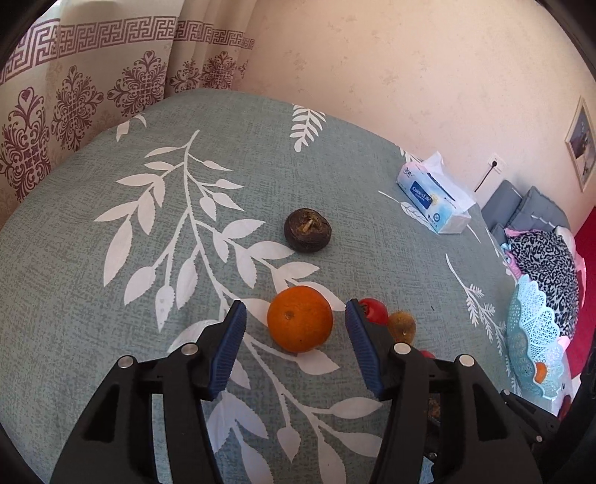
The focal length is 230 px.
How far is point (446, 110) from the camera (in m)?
0.824
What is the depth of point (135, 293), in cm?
11.6
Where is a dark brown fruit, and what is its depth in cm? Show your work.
Position in the image: (307, 231)
Edges: (297, 209), (316, 251)
Apparent span = sqrt((316 - 297)^2 + (251 - 209)^2) = 46 px
Physical span ≈ 3.8 cm
Distance = focal length * physical span / apparent span = 230 * 3.8 / 46 = 19.0 cm
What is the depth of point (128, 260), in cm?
12.5
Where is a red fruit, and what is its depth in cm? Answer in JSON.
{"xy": [375, 311], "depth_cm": 14.6}
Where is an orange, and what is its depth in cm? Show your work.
Position in the image: (298, 315)
Edges: (270, 333), (329, 304)
Apparent span = sqrt((329 - 270)^2 + (333 - 304)^2) = 66 px
Physical span ≈ 3.7 cm
Distance = focal length * physical span / apparent span = 230 * 3.7 / 66 = 12.9 cm
